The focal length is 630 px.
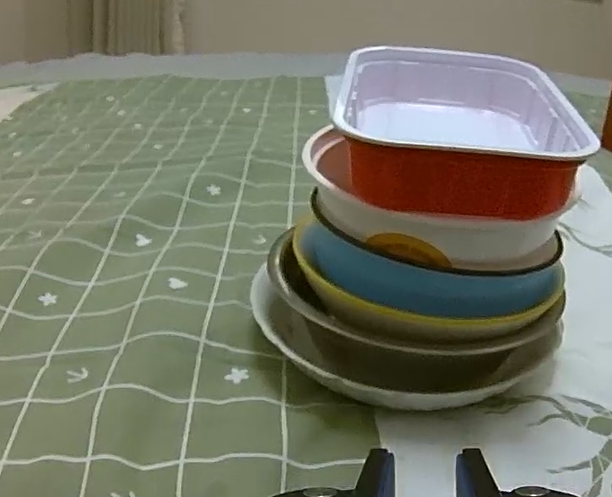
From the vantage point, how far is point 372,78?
1.215ft

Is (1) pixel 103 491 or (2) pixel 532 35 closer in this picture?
(1) pixel 103 491

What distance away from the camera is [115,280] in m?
0.445

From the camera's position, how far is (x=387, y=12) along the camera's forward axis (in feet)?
7.467

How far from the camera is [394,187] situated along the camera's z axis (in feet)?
0.879

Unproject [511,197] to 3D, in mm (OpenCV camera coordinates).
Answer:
(88, -23, 262)

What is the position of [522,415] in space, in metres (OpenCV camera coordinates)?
(0.112, 0.087, 0.306)

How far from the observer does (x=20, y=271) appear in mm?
458

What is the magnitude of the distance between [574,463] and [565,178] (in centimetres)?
13.7

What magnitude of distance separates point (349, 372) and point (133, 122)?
684 millimetres

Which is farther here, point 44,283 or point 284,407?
point 44,283

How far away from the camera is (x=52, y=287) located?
0.438 meters

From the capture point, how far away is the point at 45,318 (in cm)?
39.8

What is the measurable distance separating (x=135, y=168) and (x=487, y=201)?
50.1 centimetres

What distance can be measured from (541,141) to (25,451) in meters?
0.314

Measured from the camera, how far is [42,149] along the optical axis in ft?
2.516

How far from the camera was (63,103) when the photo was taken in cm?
102.4

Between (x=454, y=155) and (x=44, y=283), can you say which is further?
(x=44, y=283)

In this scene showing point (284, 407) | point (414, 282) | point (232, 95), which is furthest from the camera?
point (232, 95)

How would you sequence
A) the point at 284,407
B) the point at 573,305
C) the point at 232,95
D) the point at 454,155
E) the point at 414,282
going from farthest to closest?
1. the point at 232,95
2. the point at 573,305
3. the point at 284,407
4. the point at 414,282
5. the point at 454,155

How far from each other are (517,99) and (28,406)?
332 mm

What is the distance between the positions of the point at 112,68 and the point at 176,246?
1005 millimetres

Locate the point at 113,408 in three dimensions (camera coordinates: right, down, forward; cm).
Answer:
(-10.3, 8.1, 31.4)
